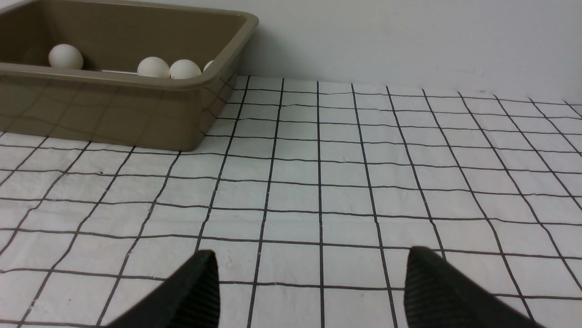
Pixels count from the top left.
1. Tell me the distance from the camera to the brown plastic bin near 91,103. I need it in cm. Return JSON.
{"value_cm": 39.1}
